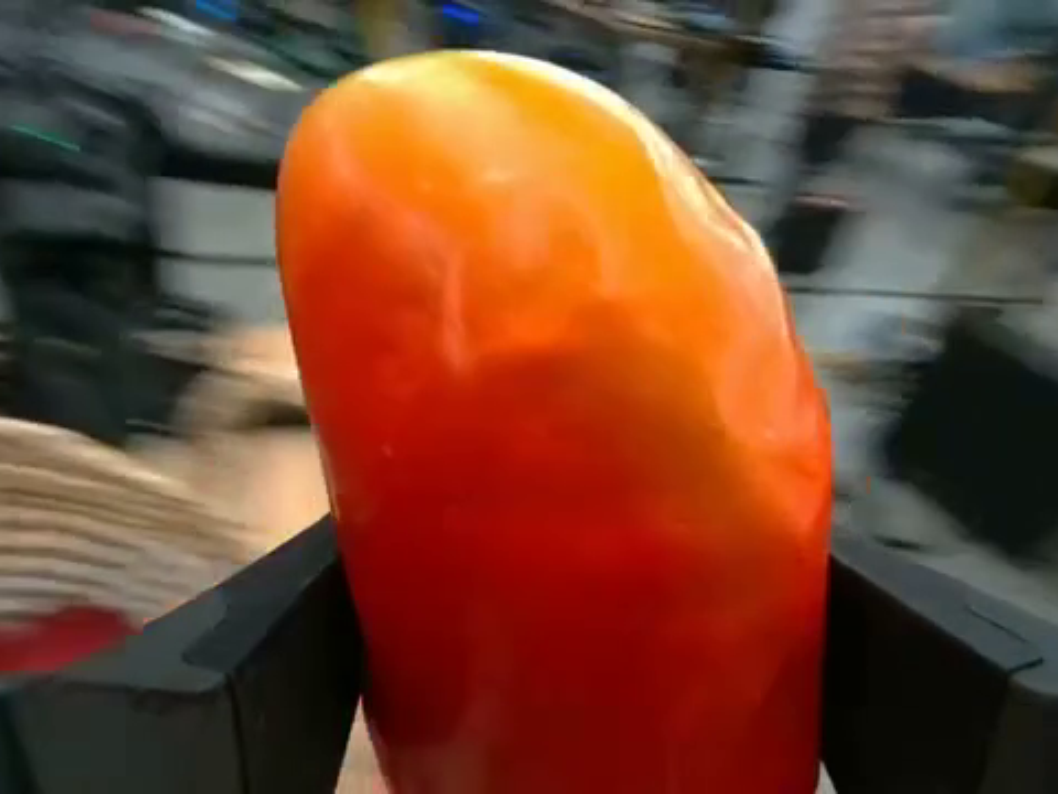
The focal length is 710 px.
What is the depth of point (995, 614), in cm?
6.8
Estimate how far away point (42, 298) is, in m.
0.379
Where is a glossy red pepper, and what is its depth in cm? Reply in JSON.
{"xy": [569, 409], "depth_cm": 6.6}
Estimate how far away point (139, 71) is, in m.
0.947
